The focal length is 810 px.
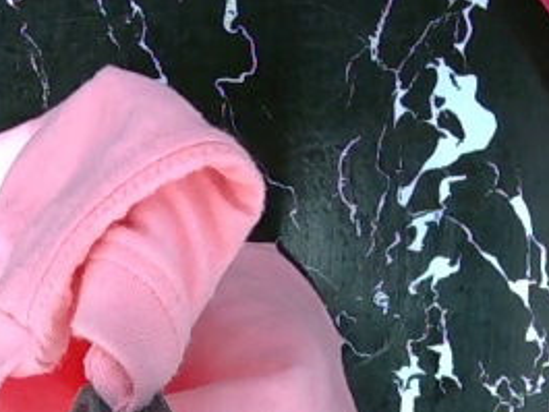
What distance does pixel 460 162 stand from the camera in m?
0.349

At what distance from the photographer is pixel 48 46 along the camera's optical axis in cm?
33.7

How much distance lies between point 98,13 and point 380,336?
179mm

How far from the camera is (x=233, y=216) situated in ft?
0.527

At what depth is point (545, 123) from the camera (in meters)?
0.350

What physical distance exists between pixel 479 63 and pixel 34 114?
0.181m

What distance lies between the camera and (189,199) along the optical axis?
15.4 cm

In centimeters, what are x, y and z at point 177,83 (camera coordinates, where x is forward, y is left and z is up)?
(34.1, 4.1, 5.0)

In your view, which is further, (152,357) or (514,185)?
(514,185)

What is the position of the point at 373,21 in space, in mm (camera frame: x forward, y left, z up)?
(343, -38, 72)

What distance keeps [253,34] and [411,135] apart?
0.248 ft

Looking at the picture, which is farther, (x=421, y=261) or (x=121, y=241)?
(x=421, y=261)

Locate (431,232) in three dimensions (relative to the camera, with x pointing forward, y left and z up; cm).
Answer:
(35.1, -6.4, -1.2)

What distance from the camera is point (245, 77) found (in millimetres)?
342

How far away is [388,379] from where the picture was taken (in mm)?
355

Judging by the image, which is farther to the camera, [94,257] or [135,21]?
[135,21]

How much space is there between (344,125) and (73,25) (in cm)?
11.9

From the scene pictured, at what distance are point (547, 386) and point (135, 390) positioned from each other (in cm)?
26.9

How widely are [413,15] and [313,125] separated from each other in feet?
0.185

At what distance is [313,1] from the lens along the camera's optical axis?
341 mm

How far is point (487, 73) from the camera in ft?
1.138
